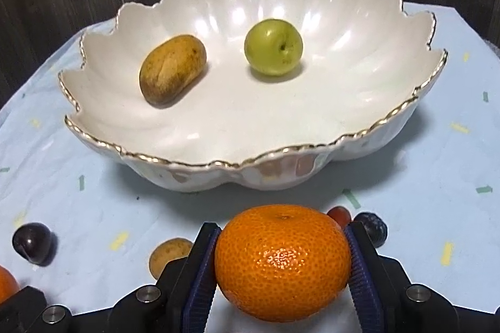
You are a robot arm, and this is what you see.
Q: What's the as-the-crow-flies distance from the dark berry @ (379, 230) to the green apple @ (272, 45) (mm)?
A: 162 mm
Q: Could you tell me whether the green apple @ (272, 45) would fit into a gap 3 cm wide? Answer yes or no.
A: No
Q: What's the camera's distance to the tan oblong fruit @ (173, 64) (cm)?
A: 25.6 cm
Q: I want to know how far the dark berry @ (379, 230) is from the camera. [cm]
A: 16.6 cm
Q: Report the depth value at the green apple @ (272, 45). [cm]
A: 25.4 cm
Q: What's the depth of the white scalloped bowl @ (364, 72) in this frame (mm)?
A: 270 mm
